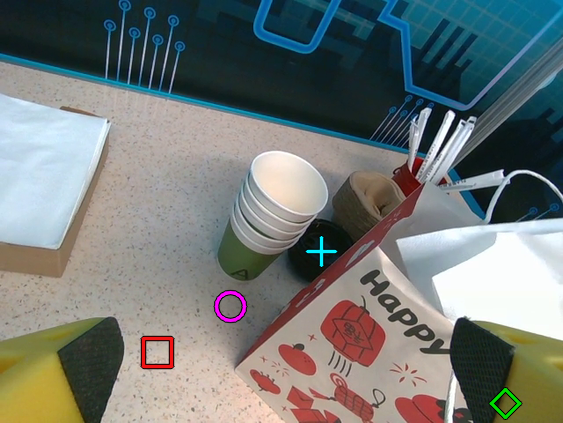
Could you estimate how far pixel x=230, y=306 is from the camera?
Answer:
roughly 43.0 centimeters
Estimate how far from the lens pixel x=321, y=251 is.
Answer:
roughly 49.8 centimeters
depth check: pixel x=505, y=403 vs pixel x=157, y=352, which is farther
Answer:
pixel x=157, y=352
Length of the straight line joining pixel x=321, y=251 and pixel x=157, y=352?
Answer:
roughly 25.1 centimeters
